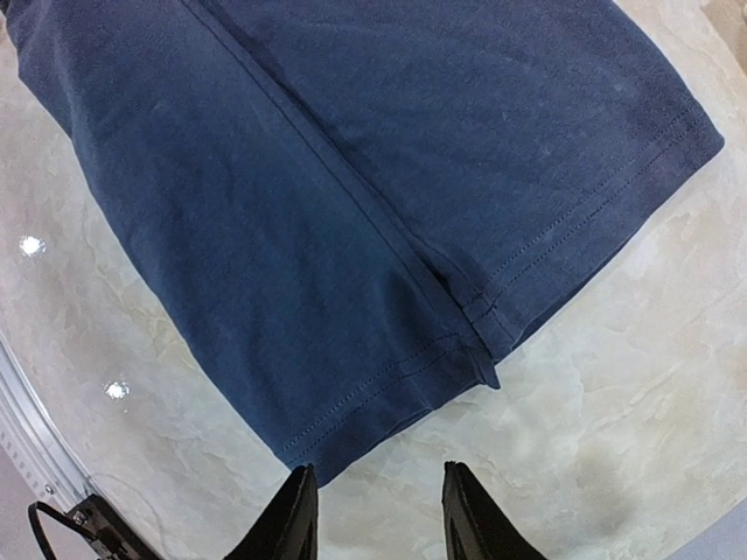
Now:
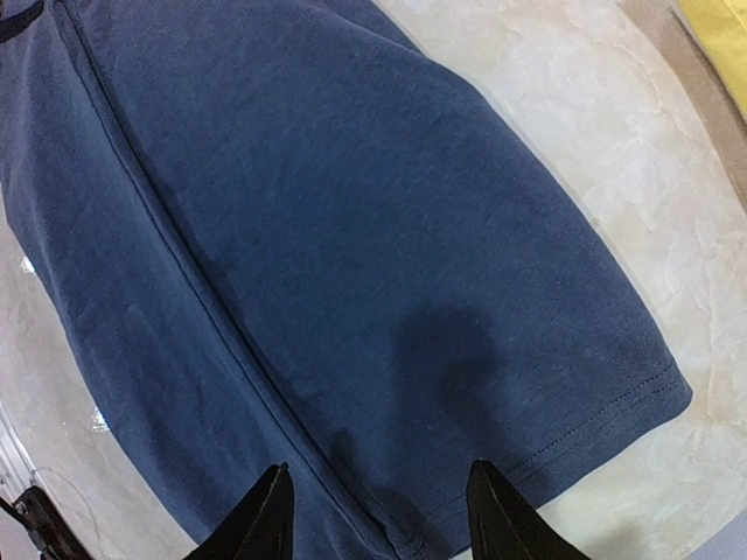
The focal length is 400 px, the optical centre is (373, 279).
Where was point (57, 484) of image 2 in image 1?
[122, 492]
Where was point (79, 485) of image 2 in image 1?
[150, 492]
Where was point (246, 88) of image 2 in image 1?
[353, 67]
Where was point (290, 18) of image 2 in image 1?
out of view
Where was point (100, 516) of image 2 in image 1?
[175, 520]
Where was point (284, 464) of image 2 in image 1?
on the gripper
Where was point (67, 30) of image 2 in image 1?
out of view
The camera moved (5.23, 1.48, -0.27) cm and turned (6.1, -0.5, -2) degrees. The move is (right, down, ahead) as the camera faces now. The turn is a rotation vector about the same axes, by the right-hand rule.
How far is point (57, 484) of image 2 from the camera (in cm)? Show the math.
Match in image 1: (122, 492)
Lens distortion: too large to triangulate
Estimated depth ~ 20.6 cm
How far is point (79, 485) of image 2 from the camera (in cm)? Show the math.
Match in image 1: (150, 492)
Lens distortion: too large to triangulate
Estimated depth ~ 20.0 cm
